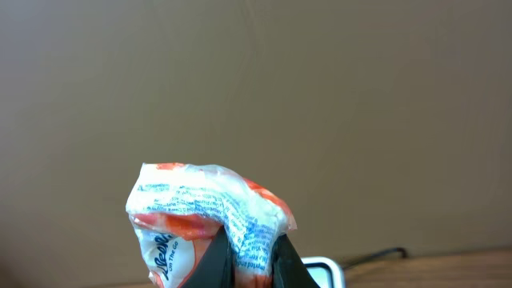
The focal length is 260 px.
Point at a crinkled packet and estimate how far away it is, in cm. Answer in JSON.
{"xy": [190, 199], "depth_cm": 9.5}
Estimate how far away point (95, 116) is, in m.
0.381
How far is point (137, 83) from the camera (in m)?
0.343
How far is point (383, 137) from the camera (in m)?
0.307
